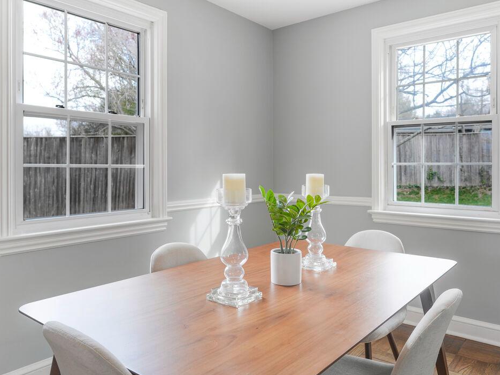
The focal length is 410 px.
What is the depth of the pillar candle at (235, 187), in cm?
129.1
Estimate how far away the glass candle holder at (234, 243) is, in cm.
129.1
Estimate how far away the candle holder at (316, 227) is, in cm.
170.3
